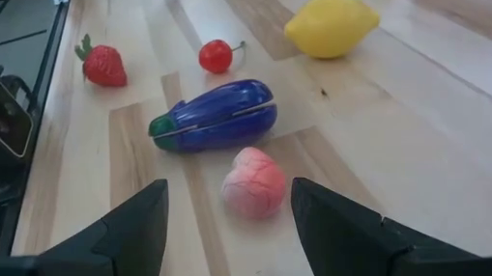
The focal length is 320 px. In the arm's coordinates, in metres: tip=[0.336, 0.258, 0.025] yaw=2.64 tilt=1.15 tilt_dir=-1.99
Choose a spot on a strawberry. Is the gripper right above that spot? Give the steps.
Strawberry: pixel (101, 67)
Spot straight below the gripper: (242, 246)
Offset right in the image ≈ -0.095 m
Offset up in the image ≈ 0.145 m
Image right, in the arm's axes = (cos(yaw), sin(yaw)) = (cos(2.64), sin(2.64)) = (-0.877, 0.481)
Image up, in the arm's axes = (-sin(yaw), cos(yaw)) = (-0.481, -0.877)
Move = offset right × image right + offset up × image up = -0.095 × (-0.877, 0.481) + 0.145 × (-0.481, -0.877) = (0.014, -0.173) m
New position = tip + move = (0.336, 0.258) + (0.014, -0.173) = (0.350, 0.085) m
Length of the move = √(0.014² + (-0.173)²) = 0.174 m
Lined up (within 0.02 m)? 0.174 ≥ 0.02, so no
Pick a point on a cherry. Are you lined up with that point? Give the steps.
Cherry: pixel (216, 51)
Spot straight below the gripper: (242, 246)
Offset right in the image ≈ -0.006 m
Offset up in the image ≈ 0.140 m
Image right, in the arm's axes = (cos(yaw), sin(yaw)) = (cos(2.64), sin(2.64)) = (-0.877, 0.481)
Image up, in the arm's axes = (-sin(yaw), cos(yaw)) = (-0.481, -0.877)
Move = offset right × image right + offset up × image up = -0.006 × (-0.877, 0.481) + 0.140 × (-0.481, -0.877) = (-0.062, -0.126) m
New position = tip + move = (0.336, 0.258) + (-0.062, -0.126) = (0.274, 0.132) m
Length of the move = √((-0.062)² + (-0.126)²) = 0.140 m
Lined up (within 0.02 m)? 0.140 ≥ 0.02, so no
